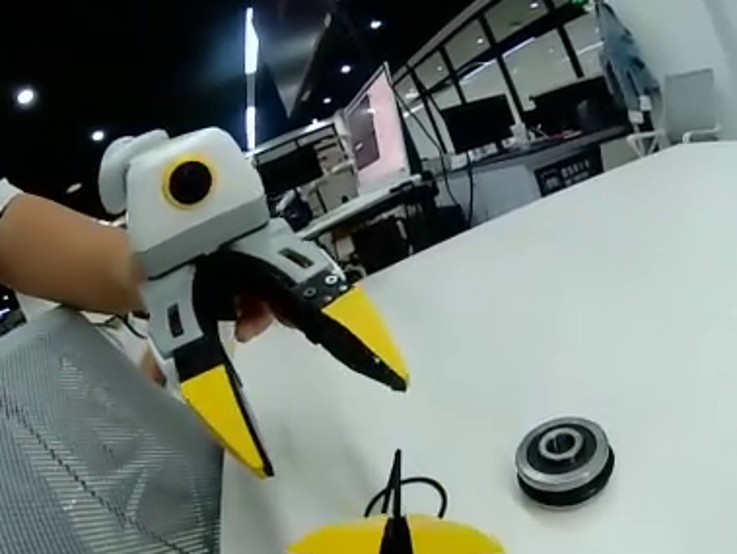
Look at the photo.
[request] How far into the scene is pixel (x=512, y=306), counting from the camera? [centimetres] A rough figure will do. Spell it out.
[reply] thirty-five centimetres
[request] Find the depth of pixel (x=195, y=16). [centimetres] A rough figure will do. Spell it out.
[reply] two hundred sixty-one centimetres
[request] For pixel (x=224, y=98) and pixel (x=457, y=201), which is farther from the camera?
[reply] pixel (x=224, y=98)
